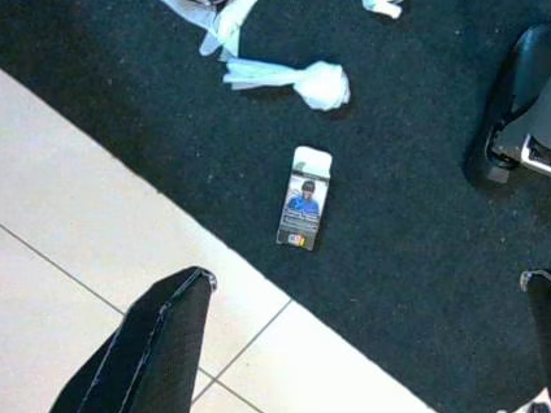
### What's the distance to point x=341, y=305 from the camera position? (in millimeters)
approx. 707 millimeters

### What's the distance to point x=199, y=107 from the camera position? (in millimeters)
approx. 649 millimeters

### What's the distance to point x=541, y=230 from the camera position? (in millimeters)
approx. 633 millimeters

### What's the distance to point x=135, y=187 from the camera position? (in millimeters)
approx. 697 millimeters

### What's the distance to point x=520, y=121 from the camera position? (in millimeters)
approx. 488 millimeters

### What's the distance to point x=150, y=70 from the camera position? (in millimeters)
approx. 645 millimeters

